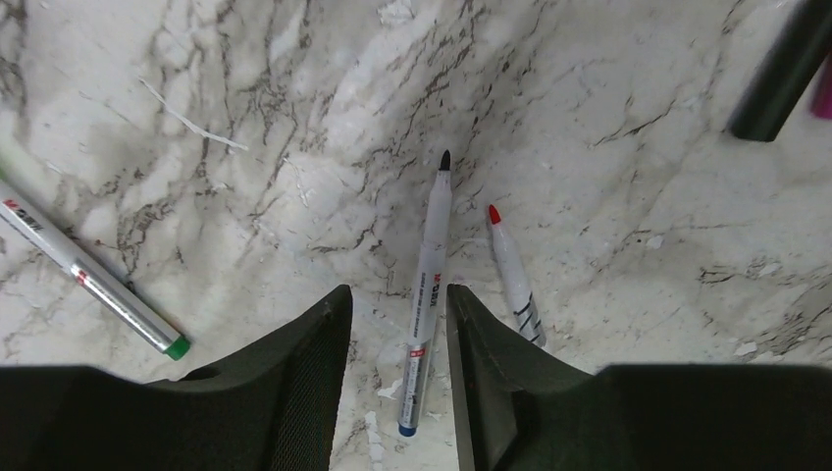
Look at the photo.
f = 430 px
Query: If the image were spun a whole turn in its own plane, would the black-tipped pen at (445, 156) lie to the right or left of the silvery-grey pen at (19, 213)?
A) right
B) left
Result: A) right
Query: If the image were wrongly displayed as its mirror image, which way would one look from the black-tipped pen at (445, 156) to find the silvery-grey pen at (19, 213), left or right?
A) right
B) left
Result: A) right
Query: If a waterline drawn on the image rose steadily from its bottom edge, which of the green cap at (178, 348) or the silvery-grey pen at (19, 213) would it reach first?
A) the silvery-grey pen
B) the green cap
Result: B) the green cap
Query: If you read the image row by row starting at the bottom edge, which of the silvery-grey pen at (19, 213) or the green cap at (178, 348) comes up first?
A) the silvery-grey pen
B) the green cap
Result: B) the green cap
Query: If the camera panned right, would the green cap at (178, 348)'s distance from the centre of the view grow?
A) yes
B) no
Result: A) yes
